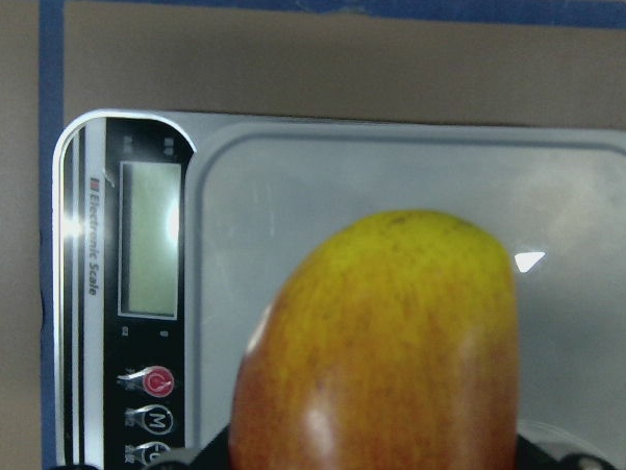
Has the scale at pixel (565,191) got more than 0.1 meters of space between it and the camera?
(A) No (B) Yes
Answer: B
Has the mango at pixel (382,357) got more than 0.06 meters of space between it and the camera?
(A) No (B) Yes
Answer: B
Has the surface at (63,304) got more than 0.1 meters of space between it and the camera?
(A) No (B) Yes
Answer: B
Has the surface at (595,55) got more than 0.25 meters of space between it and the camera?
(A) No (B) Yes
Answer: A
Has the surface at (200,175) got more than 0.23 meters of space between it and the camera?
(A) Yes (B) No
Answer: B
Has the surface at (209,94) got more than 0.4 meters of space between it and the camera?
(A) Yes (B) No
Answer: B
